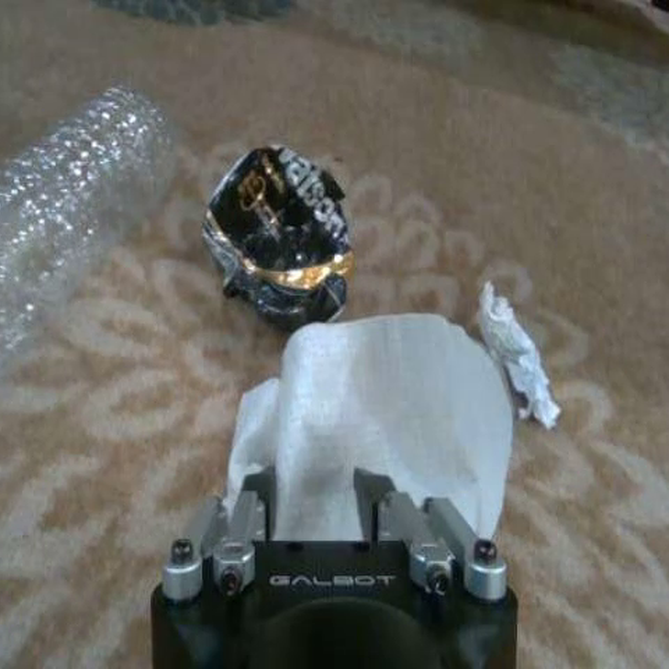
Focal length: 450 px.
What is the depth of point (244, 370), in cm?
25.6
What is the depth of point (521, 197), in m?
0.428
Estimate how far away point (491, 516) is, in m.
0.209
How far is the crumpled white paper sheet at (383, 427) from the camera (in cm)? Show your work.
True size ~ 13.5 cm
Opposite edges: (236, 427), (513, 427)
Size in pixels = 513 - 236 = 277 px
Distance from the camera = focal length * true size / size in pixels = 450 * 13.5 / 277 = 21.9 cm
